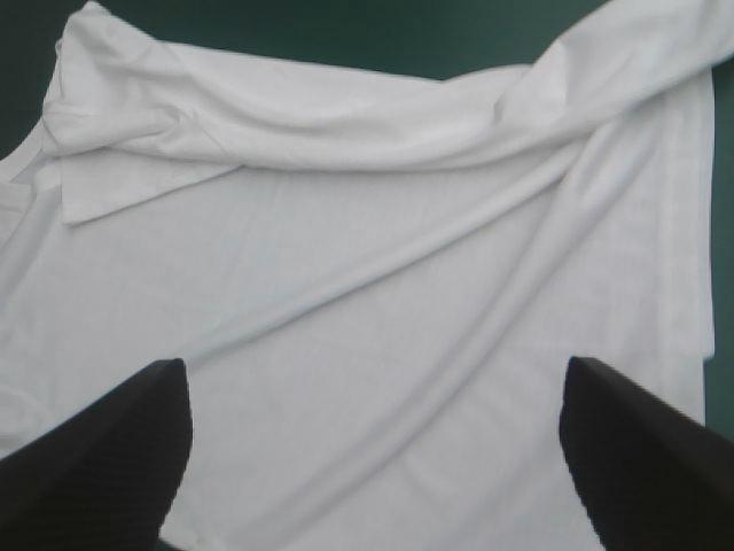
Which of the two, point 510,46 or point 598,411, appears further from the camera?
point 510,46

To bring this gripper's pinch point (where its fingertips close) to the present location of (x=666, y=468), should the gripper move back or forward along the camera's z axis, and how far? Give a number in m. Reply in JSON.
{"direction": "back", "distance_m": 0.039}

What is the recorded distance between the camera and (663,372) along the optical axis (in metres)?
0.316

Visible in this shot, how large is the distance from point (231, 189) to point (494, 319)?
0.735ft

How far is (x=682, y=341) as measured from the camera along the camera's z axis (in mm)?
317

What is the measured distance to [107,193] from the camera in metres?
0.471

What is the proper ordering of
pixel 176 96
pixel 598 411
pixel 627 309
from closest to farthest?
pixel 598 411 → pixel 627 309 → pixel 176 96

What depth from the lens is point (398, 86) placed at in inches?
16.16

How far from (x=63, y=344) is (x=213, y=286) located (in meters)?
0.144

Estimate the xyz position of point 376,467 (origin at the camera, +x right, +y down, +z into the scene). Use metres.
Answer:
(0.007, 0.137, 0.356)

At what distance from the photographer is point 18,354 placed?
47.7 cm

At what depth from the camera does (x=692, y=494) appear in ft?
0.252

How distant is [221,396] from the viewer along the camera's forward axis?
0.402 m

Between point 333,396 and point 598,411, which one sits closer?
point 598,411

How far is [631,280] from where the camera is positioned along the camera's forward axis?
1.091 feet

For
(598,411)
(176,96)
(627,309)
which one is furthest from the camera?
(176,96)

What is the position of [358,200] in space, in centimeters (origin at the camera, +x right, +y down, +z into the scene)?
(-0.5, -3.4, 40.2)

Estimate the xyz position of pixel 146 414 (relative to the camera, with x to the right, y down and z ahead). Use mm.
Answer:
(-39, 29, 101)

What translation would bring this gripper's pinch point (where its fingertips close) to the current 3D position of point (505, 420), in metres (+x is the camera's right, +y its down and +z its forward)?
(0.082, 0.070, 0.217)

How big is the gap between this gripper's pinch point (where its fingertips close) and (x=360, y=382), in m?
0.256

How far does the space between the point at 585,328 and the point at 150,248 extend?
0.327 m

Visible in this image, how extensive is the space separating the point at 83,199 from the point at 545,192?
36.9 centimetres

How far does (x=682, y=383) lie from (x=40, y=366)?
0.465 metres

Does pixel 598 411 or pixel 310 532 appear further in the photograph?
pixel 310 532

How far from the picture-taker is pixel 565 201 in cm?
33.9

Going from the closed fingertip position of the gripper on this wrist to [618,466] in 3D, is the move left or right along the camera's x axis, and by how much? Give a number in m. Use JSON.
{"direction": "right", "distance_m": 0.042}

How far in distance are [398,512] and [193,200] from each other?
0.273 meters
